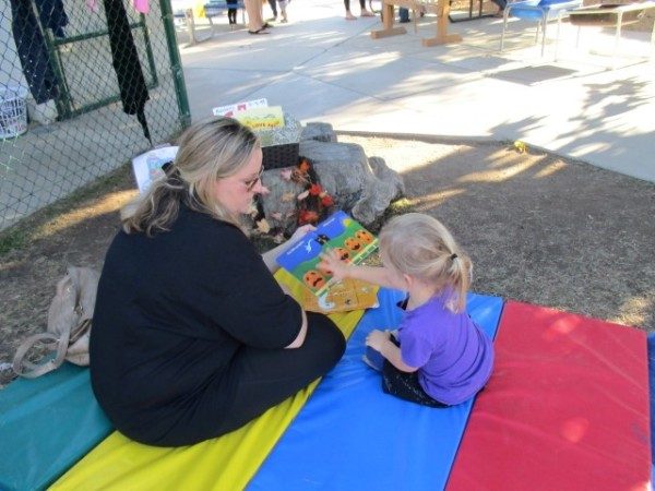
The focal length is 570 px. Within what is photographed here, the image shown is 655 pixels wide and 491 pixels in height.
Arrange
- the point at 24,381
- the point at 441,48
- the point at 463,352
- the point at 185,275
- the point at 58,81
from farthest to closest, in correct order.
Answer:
the point at 441,48, the point at 58,81, the point at 24,381, the point at 463,352, the point at 185,275

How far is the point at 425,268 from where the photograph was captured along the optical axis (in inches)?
70.7

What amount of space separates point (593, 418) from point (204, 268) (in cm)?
148

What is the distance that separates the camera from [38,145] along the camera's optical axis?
18.2 feet

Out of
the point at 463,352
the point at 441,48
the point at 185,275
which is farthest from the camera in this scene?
the point at 441,48

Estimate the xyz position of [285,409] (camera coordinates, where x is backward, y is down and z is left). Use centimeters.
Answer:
(-217, 63, 16)

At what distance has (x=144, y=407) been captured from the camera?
1884 mm

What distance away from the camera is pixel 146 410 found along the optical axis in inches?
74.5

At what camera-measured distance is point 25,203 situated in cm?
449

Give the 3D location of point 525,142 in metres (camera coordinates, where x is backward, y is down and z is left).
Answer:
(-4.92, -0.89, -1.71)

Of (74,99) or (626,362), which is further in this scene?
(74,99)

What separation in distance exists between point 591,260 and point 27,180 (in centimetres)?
438

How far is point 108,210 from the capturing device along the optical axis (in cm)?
438

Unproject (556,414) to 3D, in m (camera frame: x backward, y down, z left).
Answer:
(-2.08, 0.62, -0.83)

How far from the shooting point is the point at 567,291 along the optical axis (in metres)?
3.05

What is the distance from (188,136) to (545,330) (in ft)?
5.61

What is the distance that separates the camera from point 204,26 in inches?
476

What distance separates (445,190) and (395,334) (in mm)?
2230

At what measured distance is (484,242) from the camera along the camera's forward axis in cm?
356

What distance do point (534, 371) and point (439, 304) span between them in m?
0.67

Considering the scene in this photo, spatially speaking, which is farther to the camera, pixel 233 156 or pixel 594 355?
pixel 594 355

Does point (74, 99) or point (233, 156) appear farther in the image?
point (74, 99)

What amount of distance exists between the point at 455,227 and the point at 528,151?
151 centimetres
